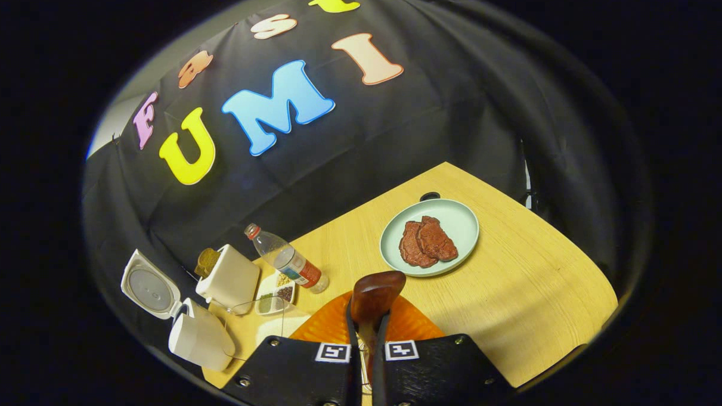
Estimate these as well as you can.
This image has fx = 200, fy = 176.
- Estimate how far point (x=226, y=248) lies from the wooden spoon at pixel (x=375, y=293) in the physical scene.
[1] 23.5 inches
[2] 36.9 inches
- 1
- How far is point (x=229, y=324) from where the picture was taken?
[1] 26.3 inches
[2] 42.1 inches
[3] 16.4 inches
- 3
- Point (x=423, y=117) — depth?
[1] 22.7 inches
[2] 49.8 inches
- 1
- camera-to-point (x=228, y=265) minus camera-to-wooden spoon at pixel (x=375, y=293)?
[1] 14.4 inches
[2] 1.6 inches
[3] 6.9 inches
[4] 3.3 inches
- 1
- camera to point (x=317, y=305) distance pls
[1] 14.0 inches
[2] 20.8 inches
- 1
- Quick one: point (x=226, y=248) nearer the lens than point (x=428, y=302)?
[1] No
[2] Yes
- 1
- How long would a straight line from point (x=229, y=324) to point (x=270, y=255) be?
[1] 39.2 inches
[2] 18.9 inches
[3] 9.1 inches
[4] 4.4 inches
- 2
